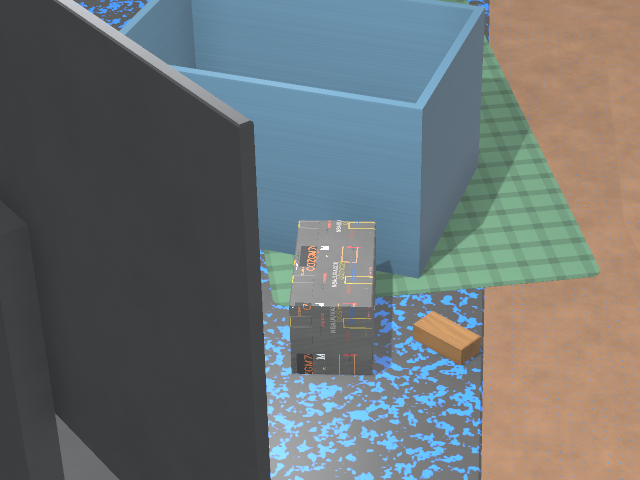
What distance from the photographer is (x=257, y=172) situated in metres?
1.39

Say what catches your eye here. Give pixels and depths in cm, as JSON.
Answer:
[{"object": "block", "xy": [446, 337], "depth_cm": 129.6}]

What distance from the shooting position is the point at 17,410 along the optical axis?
1033 millimetres

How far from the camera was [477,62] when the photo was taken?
1464mm

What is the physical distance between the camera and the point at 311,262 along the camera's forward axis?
129.6cm

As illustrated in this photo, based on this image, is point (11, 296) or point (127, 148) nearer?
point (127, 148)

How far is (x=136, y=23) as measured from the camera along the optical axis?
1.44 meters

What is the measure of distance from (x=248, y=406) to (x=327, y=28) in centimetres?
76.3

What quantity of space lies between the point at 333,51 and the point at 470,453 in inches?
18.92

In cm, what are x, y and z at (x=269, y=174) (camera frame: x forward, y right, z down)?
(138.8, -4.4, -5.7)

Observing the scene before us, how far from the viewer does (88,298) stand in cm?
93.4

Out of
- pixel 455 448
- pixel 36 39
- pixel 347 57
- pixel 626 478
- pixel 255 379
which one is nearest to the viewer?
pixel 255 379

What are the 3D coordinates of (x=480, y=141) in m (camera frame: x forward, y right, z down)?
(1.587, 0.160, -0.098)

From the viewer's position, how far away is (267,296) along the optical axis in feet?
4.52

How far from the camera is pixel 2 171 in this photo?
0.97 m

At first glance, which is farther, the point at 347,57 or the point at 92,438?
the point at 347,57

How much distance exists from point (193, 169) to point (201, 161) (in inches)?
0.45

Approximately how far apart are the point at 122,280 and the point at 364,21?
0.67m
